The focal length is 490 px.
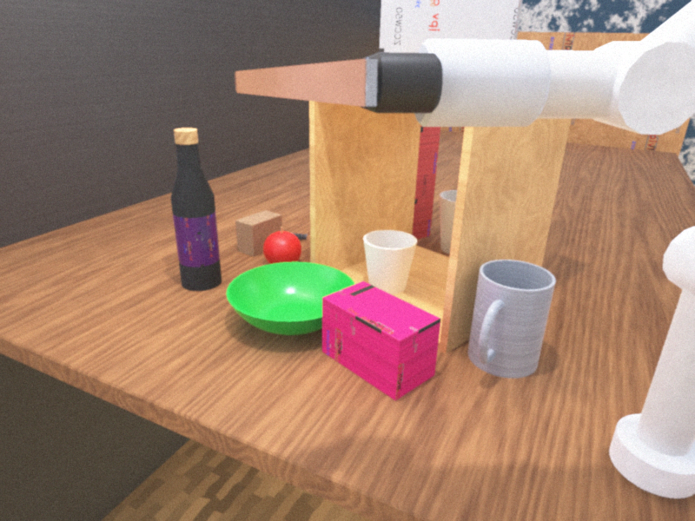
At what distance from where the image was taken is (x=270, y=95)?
26.9 cm

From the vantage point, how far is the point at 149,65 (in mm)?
1072

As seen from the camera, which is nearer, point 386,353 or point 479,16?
point 386,353

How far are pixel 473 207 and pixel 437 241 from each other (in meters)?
0.406

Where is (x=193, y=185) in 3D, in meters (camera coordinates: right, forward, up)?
(-0.212, 0.681, 0.103)

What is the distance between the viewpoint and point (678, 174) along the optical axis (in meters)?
1.491

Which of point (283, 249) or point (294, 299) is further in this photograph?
point (283, 249)

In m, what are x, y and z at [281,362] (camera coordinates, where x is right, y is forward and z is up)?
(-0.077, 0.579, -0.120)

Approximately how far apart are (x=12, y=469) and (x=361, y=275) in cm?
81.0

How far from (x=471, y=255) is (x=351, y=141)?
264 millimetres

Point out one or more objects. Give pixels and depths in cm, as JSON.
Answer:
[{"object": "cup", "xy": [389, 261], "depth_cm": 68.8}, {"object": "bowl", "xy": [285, 295], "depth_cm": 71.2}, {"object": "box", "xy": [380, 338], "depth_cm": 51.0}]

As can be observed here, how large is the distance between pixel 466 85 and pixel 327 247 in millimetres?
484

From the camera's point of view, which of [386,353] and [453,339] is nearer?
[386,353]

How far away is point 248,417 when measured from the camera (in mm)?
494

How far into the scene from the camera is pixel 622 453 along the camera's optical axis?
0.431 meters

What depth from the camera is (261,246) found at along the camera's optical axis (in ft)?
2.835

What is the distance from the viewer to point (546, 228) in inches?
27.48

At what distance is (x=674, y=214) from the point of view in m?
1.130
